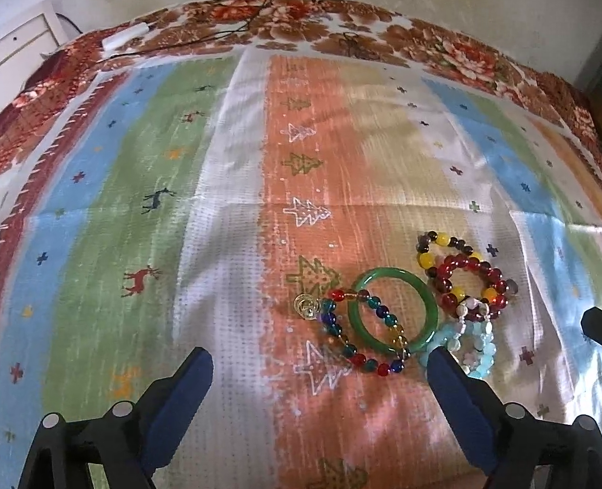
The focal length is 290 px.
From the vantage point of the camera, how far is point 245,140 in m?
0.316

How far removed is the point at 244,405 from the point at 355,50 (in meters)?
0.699

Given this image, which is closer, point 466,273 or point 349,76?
point 466,273

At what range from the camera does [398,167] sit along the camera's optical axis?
0.309m

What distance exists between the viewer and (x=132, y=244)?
0.221 metres

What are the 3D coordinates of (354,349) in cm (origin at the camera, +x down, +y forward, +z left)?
(7.2, 18.9, -3.6)

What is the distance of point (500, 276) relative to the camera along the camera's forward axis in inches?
8.71

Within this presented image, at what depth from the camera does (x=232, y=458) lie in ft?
0.449

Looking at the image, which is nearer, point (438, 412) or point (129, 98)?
point (438, 412)

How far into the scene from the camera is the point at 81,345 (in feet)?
0.543

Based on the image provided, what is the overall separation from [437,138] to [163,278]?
1.242ft

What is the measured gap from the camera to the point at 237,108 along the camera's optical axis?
35.6cm

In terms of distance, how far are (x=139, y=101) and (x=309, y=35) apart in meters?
0.436

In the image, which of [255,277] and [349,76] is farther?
[349,76]

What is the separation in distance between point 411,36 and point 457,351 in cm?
81.6

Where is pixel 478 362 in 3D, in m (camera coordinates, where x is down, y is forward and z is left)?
(0.092, 0.186, -0.142)

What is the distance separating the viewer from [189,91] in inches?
15.07
